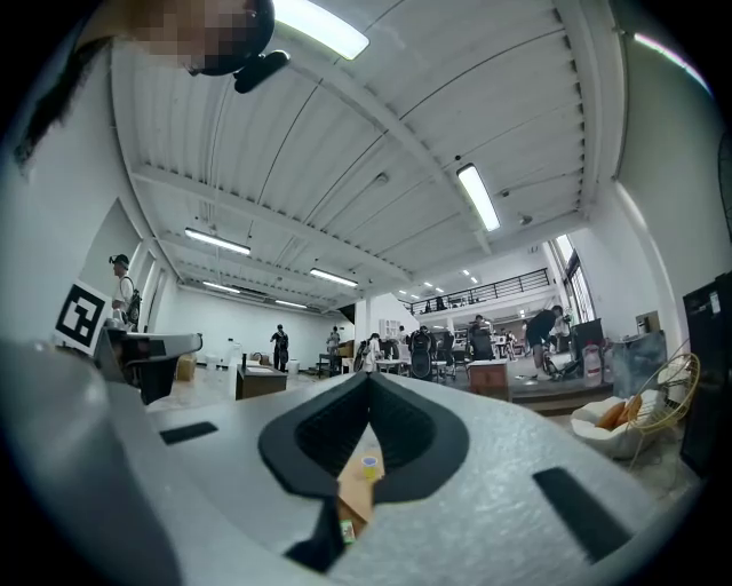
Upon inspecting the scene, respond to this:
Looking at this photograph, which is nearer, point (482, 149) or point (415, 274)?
point (482, 149)

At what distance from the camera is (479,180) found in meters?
1.348

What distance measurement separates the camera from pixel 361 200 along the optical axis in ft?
6.976

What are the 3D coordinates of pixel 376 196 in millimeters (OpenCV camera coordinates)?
(105, -1161, 2056)

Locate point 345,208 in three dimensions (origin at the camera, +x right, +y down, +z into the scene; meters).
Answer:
(-0.317, -1.087, 2.267)

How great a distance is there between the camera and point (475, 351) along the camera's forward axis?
3.518 meters

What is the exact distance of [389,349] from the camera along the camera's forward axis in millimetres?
4331

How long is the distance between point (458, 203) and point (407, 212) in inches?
27.49

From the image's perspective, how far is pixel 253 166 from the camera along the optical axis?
1.518 metres

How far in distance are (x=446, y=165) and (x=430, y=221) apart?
95.8cm

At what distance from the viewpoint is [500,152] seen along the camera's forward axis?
1285 millimetres

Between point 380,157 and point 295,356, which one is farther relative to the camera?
point 295,356

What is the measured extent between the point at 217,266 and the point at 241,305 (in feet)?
6.576

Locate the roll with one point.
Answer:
(370, 467)

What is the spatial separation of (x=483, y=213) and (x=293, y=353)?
643.5 cm

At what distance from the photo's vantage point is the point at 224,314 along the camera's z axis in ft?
15.475

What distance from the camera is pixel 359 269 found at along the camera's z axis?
160.06 inches

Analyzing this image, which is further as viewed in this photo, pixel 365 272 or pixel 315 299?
pixel 315 299
